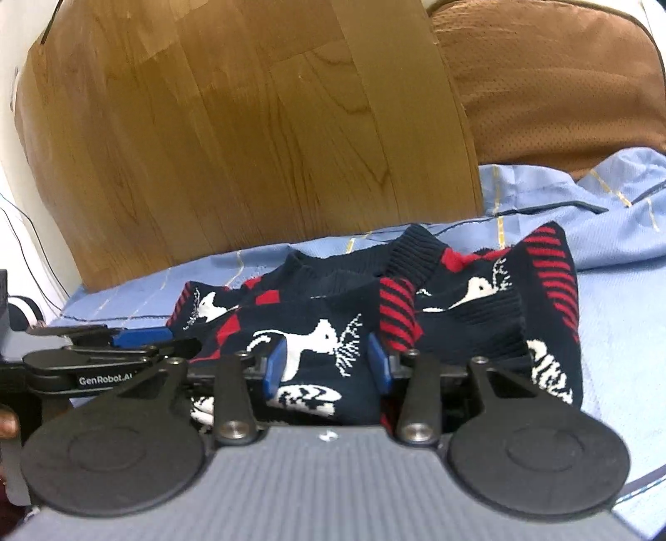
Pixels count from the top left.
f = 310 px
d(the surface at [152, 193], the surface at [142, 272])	13.9 cm
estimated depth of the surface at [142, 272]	40.7 cm
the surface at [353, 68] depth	23.6 cm
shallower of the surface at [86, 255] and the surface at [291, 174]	the surface at [291, 174]
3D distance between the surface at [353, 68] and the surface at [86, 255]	51.0 cm
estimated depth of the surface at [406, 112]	25.0 cm
